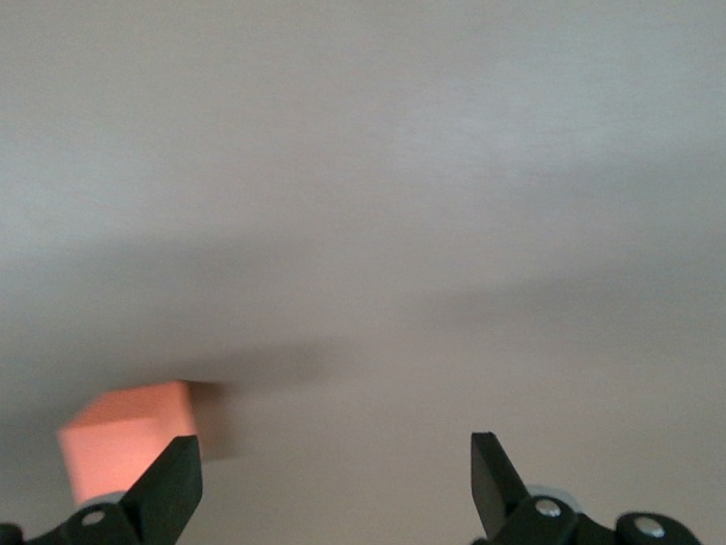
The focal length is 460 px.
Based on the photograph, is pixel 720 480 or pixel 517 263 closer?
pixel 517 263

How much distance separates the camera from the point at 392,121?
32.8cm

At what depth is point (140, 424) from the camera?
28.0 cm

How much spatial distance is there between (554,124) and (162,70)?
10.94 inches

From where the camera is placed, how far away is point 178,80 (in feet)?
1.021

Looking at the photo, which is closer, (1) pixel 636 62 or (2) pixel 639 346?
(1) pixel 636 62

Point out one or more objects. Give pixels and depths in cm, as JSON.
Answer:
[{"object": "orange block", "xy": [127, 437], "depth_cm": 28.0}]

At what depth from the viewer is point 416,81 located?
12.75 inches

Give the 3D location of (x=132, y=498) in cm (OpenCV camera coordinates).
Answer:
(-5.7, 5.6, 11.4)

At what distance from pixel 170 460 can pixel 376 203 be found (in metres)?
0.242

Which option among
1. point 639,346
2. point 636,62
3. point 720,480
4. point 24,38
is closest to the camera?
point 24,38

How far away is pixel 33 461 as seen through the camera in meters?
0.346

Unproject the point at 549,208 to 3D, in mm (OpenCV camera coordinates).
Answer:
(141, -49, 345)

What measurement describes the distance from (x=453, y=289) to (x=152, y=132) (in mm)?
243

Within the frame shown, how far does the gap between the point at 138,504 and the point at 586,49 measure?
0.373 m

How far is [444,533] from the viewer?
390 millimetres

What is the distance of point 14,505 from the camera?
35.1cm

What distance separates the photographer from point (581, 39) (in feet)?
1.064
